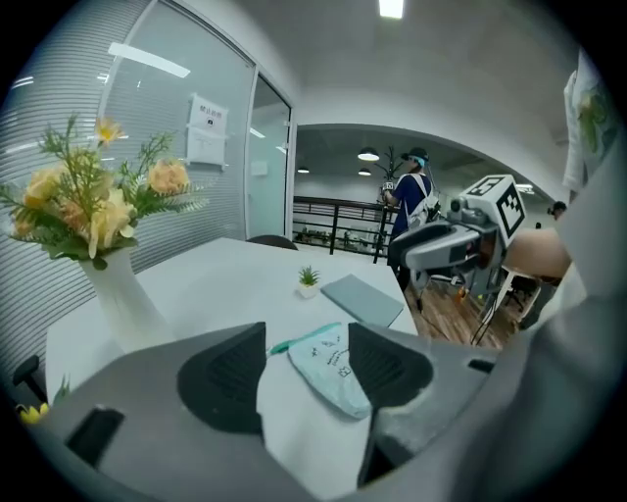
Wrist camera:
Q: So which is further, pixel (358, 118) or pixel (285, 289)? Reply in plain English.
A: I'd go with pixel (358, 118).
Q: So which is further, pixel (181, 278) or pixel (365, 189)? Reply in plain English.
A: I'd go with pixel (365, 189).
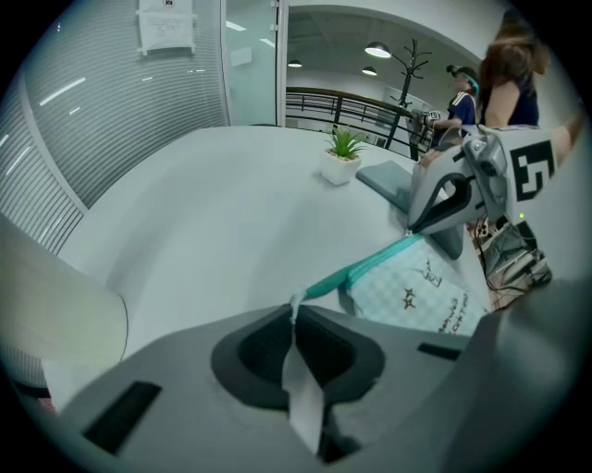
Q: So which is further, pixel (348, 157) or pixel (255, 307)? Reply in plain English.
A: I'd go with pixel (348, 157).
Q: So which is further, pixel (400, 211) or pixel (335, 249)? Reply in plain English.
A: I'd go with pixel (400, 211).
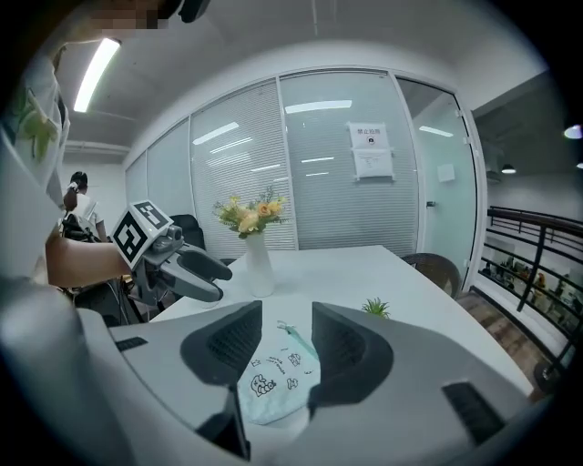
Q: So which is further, pixel (308, 315) or pixel (363, 256)? Reply in plain English.
A: I'd go with pixel (363, 256).
Q: So which is further, pixel (275, 302) or pixel (329, 154)? Reply in plain English.
A: I'd go with pixel (329, 154).
